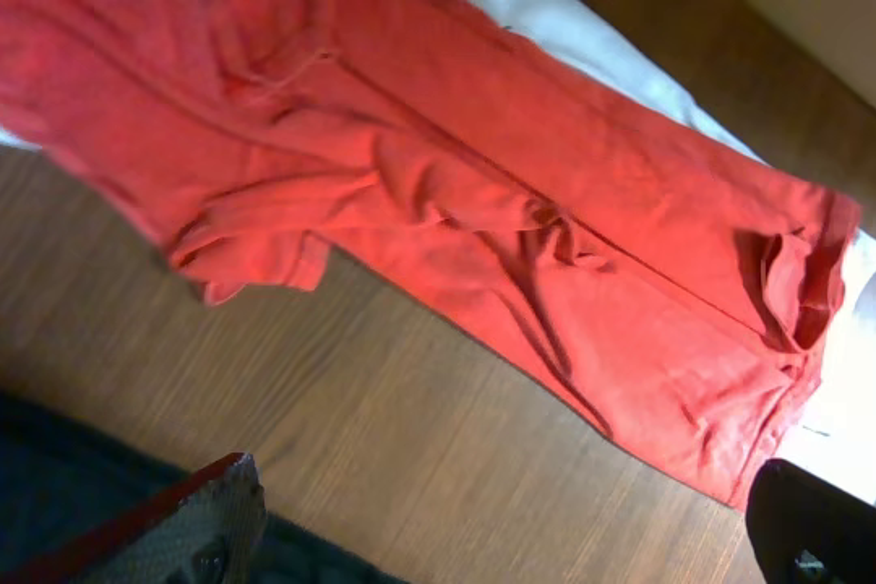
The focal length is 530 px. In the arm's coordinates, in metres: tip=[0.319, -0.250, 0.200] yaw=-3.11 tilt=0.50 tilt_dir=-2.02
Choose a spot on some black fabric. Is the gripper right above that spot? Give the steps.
Black fabric: pixel (72, 477)
Where the gripper would land: (414, 355)
Error right in the picture ≈ -0.170 m
Error up in the picture ≈ -0.057 m
Picture right, in the arm's axes = (cos(yaw), sin(yaw)) = (cos(-3.11), sin(-3.11)) = (-1.000, -0.032)
Picture up, in the arm's axes = (-sin(yaw), cos(yaw)) = (0.032, -1.000)
Move = error right × picture right + error up × picture up = -0.170 × (-1.000, -0.032) + (-0.057) × (0.032, -1.000) = (0.168, 0.062) m
Goal = tip + move = (0.319, -0.250) + (0.168, 0.062) = (0.487, -0.188) m
Distance to move = √(0.168² + 0.062²) = 0.179 m
Lined up (within 0.02 m)? 0.179 ≥ 0.02, so no
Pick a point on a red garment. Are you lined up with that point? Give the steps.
Red garment: pixel (287, 128)
Where the gripper would land: (414, 355)
Error right in the picture ≈ -0.067 m
Error up in the picture ≈ 0.122 m
Picture right, in the arm's axes = (cos(yaw), sin(yaw)) = (cos(-3.11), sin(-3.11)) = (-1.000, -0.032)
Picture up, in the arm's axes = (-sin(yaw), cos(yaw)) = (0.032, -1.000)
Move = error right × picture right + error up × picture up = -0.067 × (-1.000, -0.032) + 0.122 × (0.032, -1.000) = (0.071, -0.120) m
Goal = tip + move = (0.319, -0.250) + (0.071, -0.120) = (0.390, -0.370) m
Distance to move = √(0.071² + (-0.120)²) = 0.139 m
Lined up (within 0.02 m)? 0.139 ≥ 0.02, so no
